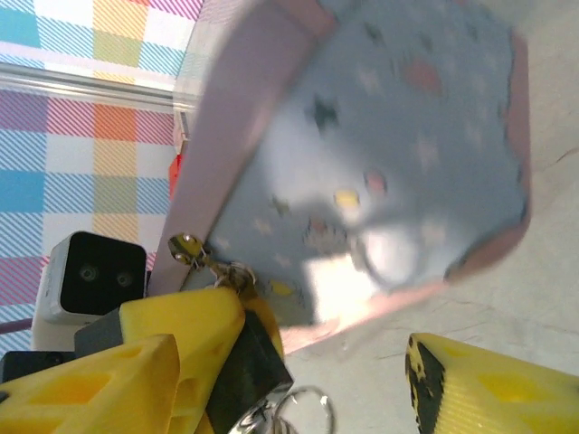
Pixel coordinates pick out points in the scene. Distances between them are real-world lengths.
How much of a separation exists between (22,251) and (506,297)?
0.782m

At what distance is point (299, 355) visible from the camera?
315 mm

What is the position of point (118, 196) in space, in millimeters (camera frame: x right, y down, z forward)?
(-364, -47, 775)

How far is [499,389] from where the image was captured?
71 mm

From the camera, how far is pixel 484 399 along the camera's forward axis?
0.060 m

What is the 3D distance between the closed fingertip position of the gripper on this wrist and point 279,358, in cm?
1.8

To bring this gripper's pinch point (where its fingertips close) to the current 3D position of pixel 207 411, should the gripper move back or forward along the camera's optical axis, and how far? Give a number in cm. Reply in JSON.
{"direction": "forward", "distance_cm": 1.9}

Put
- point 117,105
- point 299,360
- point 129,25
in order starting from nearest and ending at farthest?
point 299,360
point 129,25
point 117,105

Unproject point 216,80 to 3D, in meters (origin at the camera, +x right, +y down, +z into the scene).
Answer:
(-0.014, -0.028, 0.073)

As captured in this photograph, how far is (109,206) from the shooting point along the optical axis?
76.0cm

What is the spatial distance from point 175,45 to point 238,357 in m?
0.758

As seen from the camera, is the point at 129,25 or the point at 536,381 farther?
the point at 129,25

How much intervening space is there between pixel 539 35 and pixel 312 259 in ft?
0.454

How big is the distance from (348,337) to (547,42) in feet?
0.665

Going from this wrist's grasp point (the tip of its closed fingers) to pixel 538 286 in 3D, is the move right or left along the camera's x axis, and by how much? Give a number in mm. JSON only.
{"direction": "right", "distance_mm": 104}

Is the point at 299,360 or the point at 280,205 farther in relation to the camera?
the point at 299,360

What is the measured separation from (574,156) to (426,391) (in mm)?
116

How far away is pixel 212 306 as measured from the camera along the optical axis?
11.2 cm

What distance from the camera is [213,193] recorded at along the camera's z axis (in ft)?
0.317

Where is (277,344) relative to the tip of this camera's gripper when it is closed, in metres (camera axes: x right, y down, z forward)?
(-0.004, 0.007, 0.025)

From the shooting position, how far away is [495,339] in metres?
0.162

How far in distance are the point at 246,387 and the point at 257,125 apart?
0.249 ft

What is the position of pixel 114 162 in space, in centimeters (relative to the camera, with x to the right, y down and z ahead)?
(-38.1, -12.5, 79.0)

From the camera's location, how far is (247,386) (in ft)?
0.345

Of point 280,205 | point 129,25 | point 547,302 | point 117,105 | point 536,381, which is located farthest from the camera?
point 117,105

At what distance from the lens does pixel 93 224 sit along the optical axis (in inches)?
28.94

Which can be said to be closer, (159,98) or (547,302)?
(547,302)
